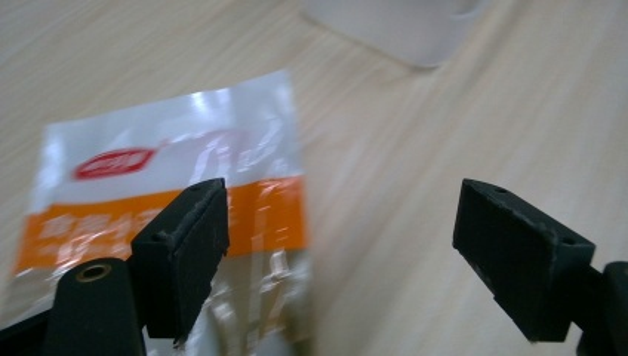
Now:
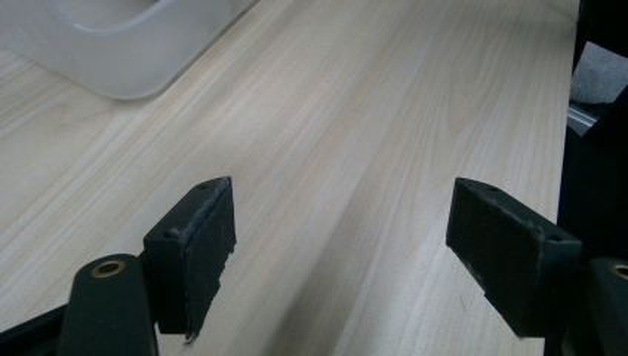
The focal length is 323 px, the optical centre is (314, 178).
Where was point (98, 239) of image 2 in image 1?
[428, 157]
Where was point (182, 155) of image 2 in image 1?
[468, 107]
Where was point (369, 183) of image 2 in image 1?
[619, 136]
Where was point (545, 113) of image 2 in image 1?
out of view
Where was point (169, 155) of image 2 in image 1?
[459, 106]
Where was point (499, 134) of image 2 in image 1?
out of view
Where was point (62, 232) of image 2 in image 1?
[405, 150]
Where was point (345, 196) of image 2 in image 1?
[600, 144]
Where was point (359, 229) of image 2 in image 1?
[616, 169]
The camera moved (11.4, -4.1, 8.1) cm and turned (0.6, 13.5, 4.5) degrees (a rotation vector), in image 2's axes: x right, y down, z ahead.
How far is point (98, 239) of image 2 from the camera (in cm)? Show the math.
Same point in image 1: (428, 157)
Lens distortion: small
With the camera's turn undone = (428, 157) rotated by (-0.6, -13.5, -4.5) degrees = (346, 156)
Disparity in x = 346 − 98 = 248 px
Pixels from centre = 346 − 314 = 32 px
Depth = (focal length × move right − pixels from centre × move ahead) ÷ disparity = (323 × 11.4 − 32 × 8.1) ÷ 248 = (3682.2 − 259.2) ÷ 248 = 3423 ÷ 248 = 13.8 cm
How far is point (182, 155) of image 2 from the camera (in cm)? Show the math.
Same point in image 1: (468, 107)
Lens distortion: small
With the camera's turn undone = (468, 107) rotated by (-0.6, -13.5, -4.5) degrees = (377, 108)
Disparity in x = 377 − 182 = 195 px
Pixels from centre = 377 − 314 = 63 px
Depth = (focal length × move right − pixels from centre × move ahead) ÷ disparity = (323 × 11.4 − 63 × 8.1) ÷ 195 = (3682.2 − 510.3) ÷ 195 = 3171.9 ÷ 195 = 16.3 cm
